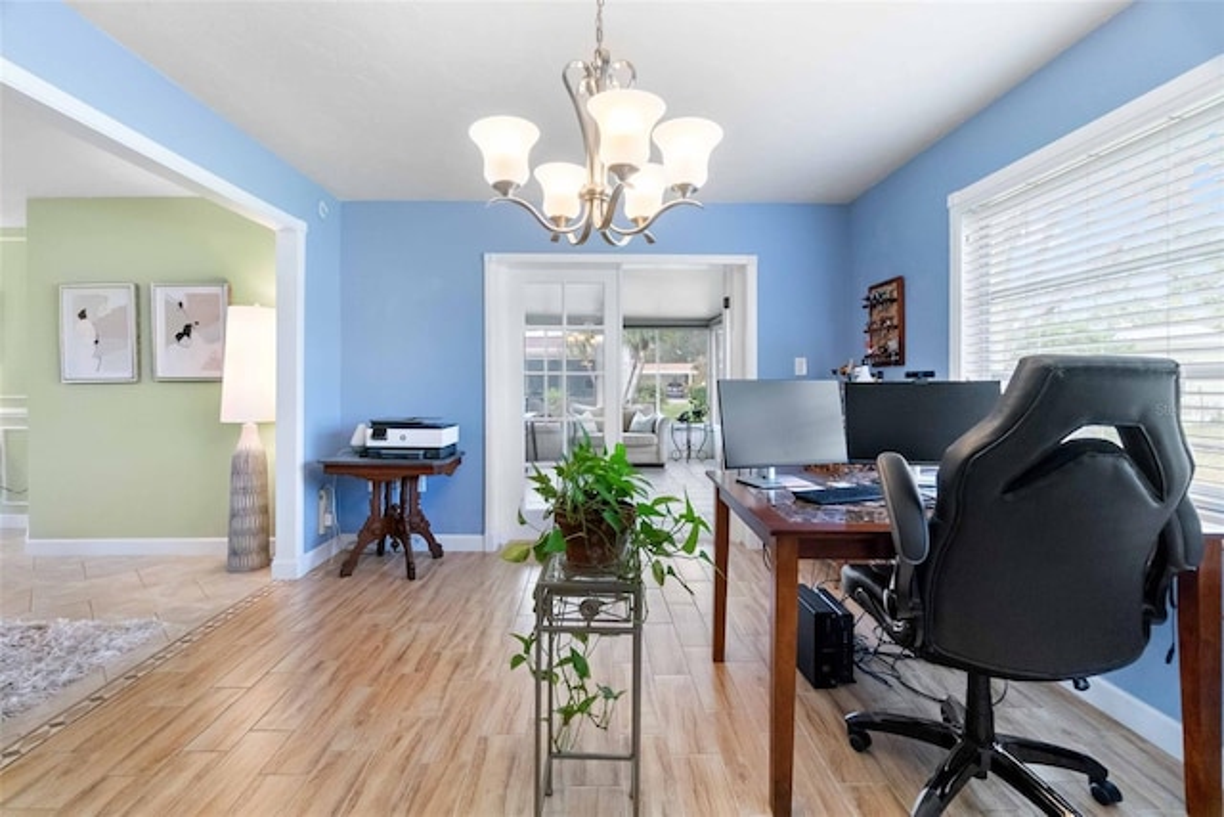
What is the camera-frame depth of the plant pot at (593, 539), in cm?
133.5
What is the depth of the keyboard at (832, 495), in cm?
170.6
